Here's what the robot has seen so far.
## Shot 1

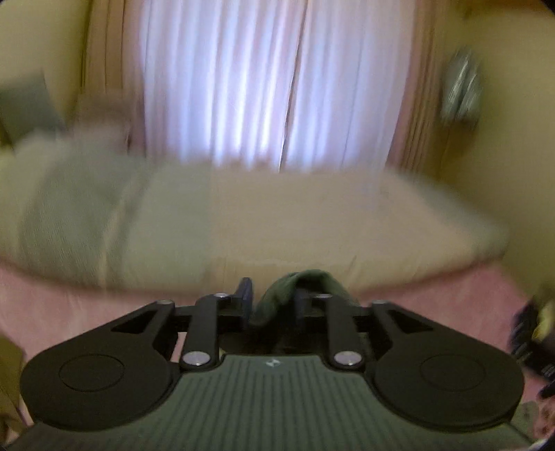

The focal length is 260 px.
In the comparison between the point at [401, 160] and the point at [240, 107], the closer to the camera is the point at [240, 107].
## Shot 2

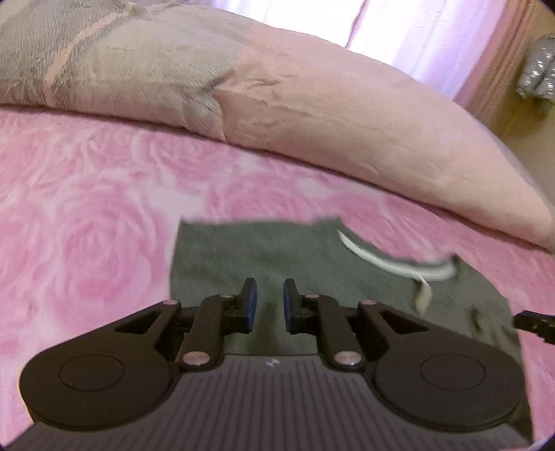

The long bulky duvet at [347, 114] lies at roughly 281 millimetres from the camera.
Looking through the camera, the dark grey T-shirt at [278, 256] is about 219 millimetres away.
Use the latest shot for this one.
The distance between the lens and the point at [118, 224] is 196 millimetres.
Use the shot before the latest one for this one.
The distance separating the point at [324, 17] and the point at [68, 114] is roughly 1579 millimetres.
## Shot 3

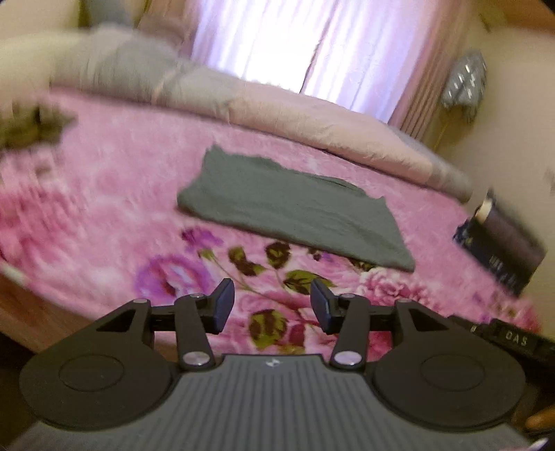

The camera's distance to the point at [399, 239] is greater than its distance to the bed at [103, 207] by 177 millimetres.
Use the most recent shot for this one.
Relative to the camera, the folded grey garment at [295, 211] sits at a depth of 471 millimetres.
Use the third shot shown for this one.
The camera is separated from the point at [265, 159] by 624 millimetres.
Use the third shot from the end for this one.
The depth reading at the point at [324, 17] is 1156 millimetres.
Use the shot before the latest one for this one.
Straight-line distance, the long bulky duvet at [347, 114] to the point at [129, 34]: 328 millimetres.
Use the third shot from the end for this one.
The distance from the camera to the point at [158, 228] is 609 millimetres.
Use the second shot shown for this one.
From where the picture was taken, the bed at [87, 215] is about 190 millimetres away.
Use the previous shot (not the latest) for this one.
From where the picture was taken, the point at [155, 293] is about 172 millimetres away.
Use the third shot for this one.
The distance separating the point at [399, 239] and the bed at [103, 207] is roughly 575 millimetres.
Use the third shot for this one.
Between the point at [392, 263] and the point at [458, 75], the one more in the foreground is the point at [392, 263].
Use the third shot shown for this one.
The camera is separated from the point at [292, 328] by 295 millimetres.
